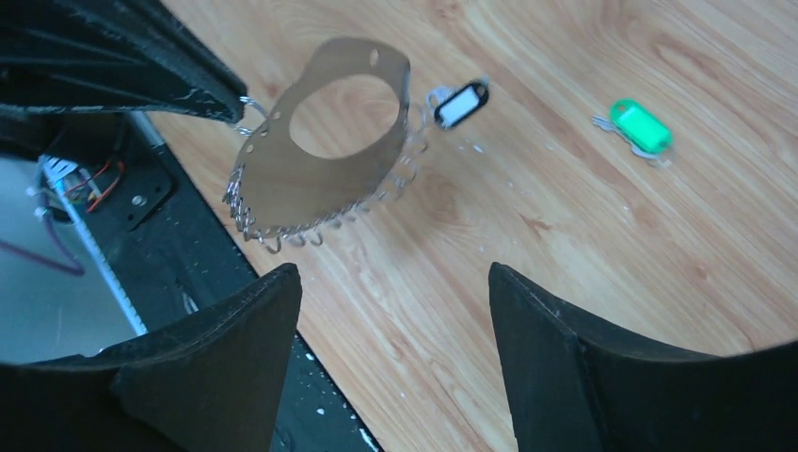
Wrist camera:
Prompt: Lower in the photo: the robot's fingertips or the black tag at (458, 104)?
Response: The robot's fingertips

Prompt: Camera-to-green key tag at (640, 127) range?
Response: About 28.7 centimeters

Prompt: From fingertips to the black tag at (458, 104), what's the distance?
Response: About 21.8 centimeters

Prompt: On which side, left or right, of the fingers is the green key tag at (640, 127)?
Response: Right

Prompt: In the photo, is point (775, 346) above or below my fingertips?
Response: Below

